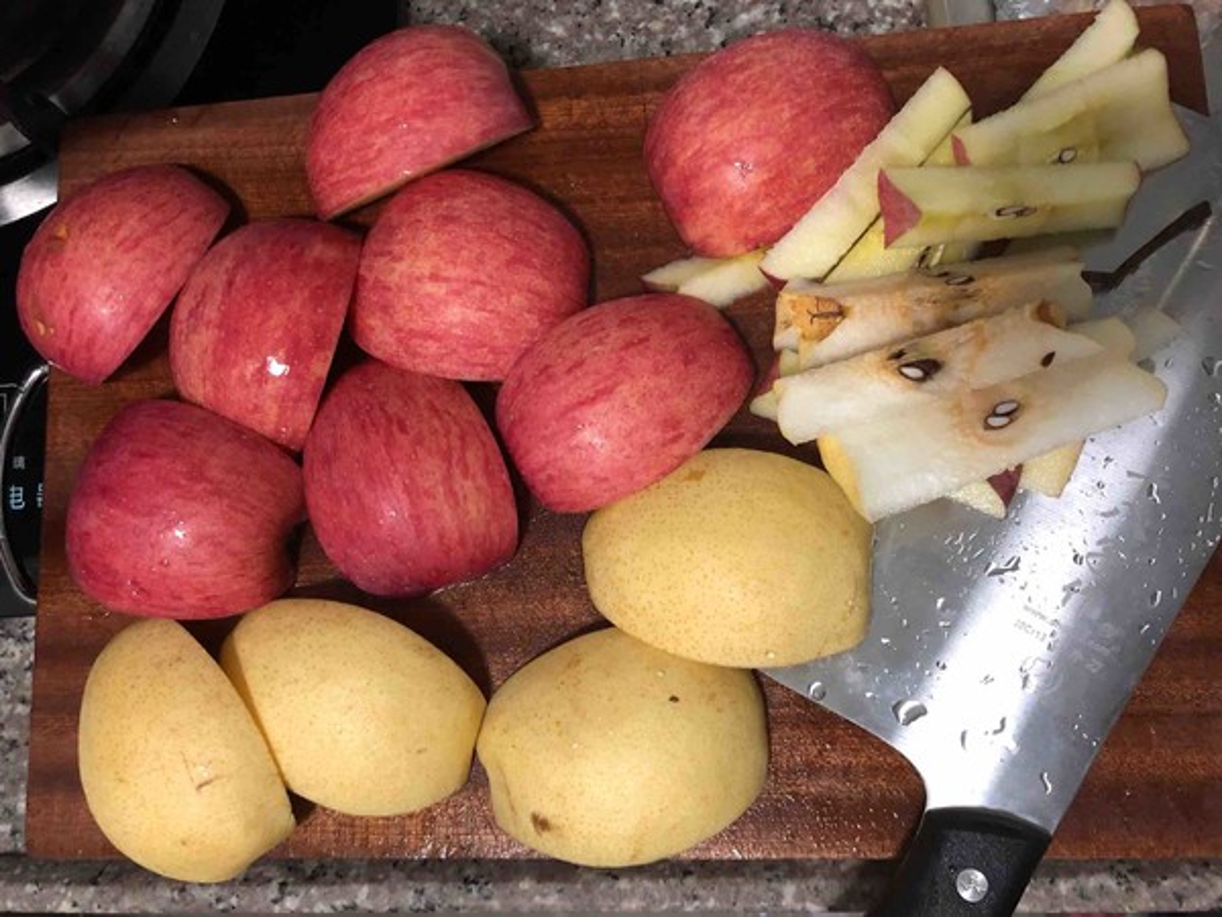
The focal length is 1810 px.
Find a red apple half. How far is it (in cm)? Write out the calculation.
Position in the image: (620, 398)
Opposite edges: (514, 461), (734, 331)
Apparent size = sqrt((734 - 514)^2 + (461 - 331)^2) = 256 px
True size: about 7.8 cm
Distance = focal length * true size / apparent size = 1810 * 7.8 / 256 = 55.1 cm
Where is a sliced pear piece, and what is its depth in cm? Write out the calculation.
Position in the image: (982, 433)
Opposite edges: (836, 477), (1157, 380)
Apparent size = sqrt((1157 - 836)^2 + (477 - 380)^2) = 335 px
True size: about 10.0 cm
Distance = focal length * true size / apparent size = 1810 * 10.0 / 335 = 54.0 cm
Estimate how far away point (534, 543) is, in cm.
58.6
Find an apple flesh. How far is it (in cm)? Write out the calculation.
Position in the image: (1001, 200)
Opposite edges: (882, 208), (1135, 190)
Apparent size = sqrt((1135 - 882)^2 + (208 - 190)^2) = 254 px
True size: about 7.6 cm
Distance = focal length * true size / apparent size = 1810 * 7.6 / 254 = 54.2 cm
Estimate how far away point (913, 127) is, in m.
0.554
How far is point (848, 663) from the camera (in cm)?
56.0
